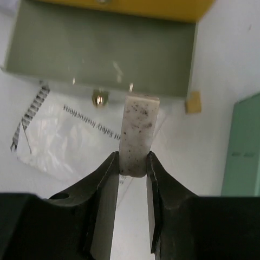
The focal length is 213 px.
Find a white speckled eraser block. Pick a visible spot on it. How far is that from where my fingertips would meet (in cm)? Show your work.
Where the fingertips would meet: at (133, 156), depth: about 14.9 cm
White speckled eraser block: at (138, 132), depth: about 13.9 cm
Forward = object depth - fingertip depth = 13.9 - 14.9 = -1.0 cm
Right of the fingertips: about 0.4 cm
Down from the fingertips: about -1.7 cm
Distance = sqrt(forward^2 + right^2 + down^2) = sqrt((-1.0)^2 + 0.4^2 + (-1.7)^2) = 2.0 cm
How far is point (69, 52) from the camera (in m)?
0.246
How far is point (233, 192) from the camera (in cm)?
29.1
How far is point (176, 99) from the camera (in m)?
0.250
